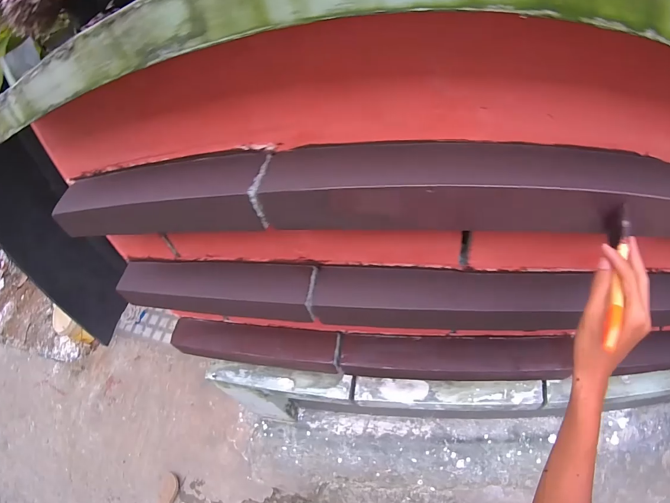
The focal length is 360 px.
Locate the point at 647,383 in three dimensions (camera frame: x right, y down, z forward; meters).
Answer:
(1.024, 0.434, 0.803)

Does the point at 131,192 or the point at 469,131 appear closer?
the point at 469,131

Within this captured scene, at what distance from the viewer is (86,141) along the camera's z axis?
54.4 cm

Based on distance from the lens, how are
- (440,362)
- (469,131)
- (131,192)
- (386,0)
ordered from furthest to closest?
(440,362), (131,192), (469,131), (386,0)

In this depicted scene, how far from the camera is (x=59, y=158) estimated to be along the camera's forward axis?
582 mm

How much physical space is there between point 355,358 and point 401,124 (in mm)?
604

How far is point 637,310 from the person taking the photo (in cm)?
26.5

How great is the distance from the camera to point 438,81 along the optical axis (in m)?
0.391

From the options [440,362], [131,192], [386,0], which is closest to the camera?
[386,0]

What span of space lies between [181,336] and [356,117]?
2.715 feet

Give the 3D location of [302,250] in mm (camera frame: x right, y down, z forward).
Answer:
(-61, -2, 690)

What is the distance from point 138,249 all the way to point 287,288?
0.417m

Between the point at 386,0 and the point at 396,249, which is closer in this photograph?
the point at 386,0

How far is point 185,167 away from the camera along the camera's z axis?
1.812 feet

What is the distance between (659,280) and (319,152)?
32.87 inches

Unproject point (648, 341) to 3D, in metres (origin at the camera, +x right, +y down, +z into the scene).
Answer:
(0.877, 0.248, 0.715)

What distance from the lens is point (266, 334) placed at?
951 mm

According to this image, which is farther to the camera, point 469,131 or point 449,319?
point 449,319

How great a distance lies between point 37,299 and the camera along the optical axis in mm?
2757

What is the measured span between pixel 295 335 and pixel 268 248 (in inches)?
12.61

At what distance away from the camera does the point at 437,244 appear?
0.599m

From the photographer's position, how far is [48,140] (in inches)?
21.54

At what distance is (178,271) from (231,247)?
0.570 feet
